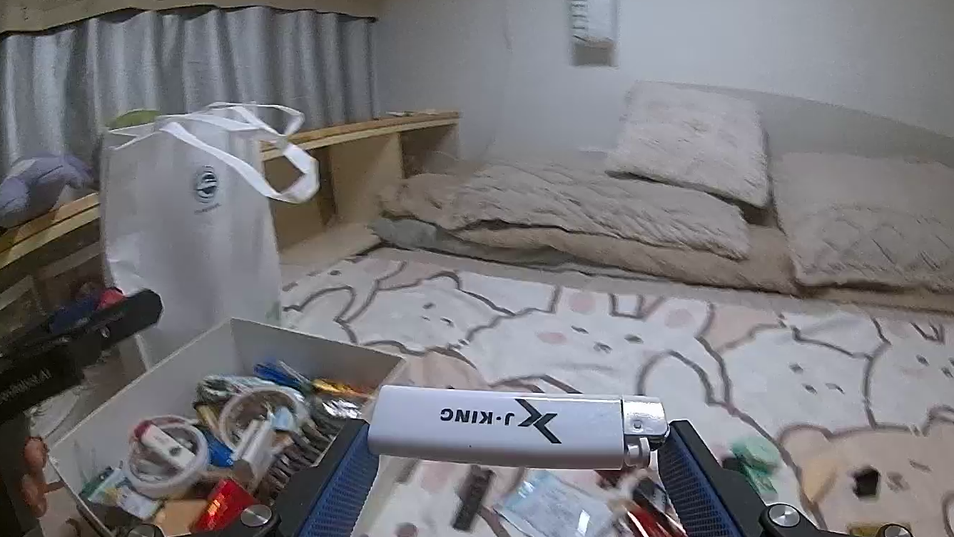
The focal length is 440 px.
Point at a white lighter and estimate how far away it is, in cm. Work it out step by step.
Location: (509, 426)
Opposite edges: (516, 467), (519, 393)
Size in the image = √((519 − 516)² + (467 − 393)²) = 74 px
Physical size ≈ 1.9 cm
Distance from the camera = focal length × physical size / size in the image = 440 × 1.9 / 74 = 11.3 cm
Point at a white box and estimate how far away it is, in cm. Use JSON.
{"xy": [245, 334], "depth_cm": 47.2}
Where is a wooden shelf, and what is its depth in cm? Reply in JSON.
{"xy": [372, 132], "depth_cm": 96.2}
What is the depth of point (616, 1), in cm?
100.9
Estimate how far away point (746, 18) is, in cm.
90.5
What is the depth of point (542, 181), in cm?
94.9
